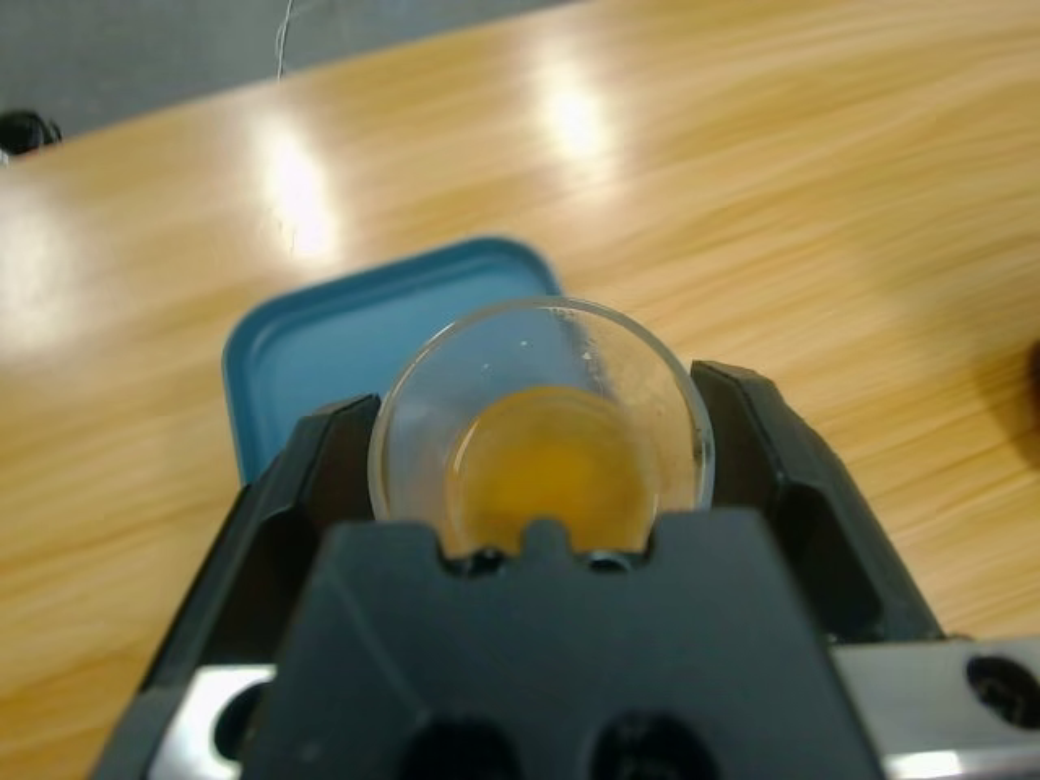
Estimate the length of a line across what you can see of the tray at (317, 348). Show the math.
Real span ≈ 16.4 cm
Edge pixels: (228, 409), (507, 239)
Span in the image = √((507 − 228)² + (409 − 239)²) = 327 px
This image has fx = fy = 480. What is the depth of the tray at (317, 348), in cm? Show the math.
Distance from the camera = focal length × real span / span in the image = 480 × 16.4 / 327 = 24.1 cm
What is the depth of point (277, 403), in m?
0.241
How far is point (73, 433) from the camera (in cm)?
23.8
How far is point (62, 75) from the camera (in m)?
1.400
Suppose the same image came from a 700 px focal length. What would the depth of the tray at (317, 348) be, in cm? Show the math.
Distance from the camera = focal length × real span / span in the image = 700 × 16.4 / 327 = 35.1 cm
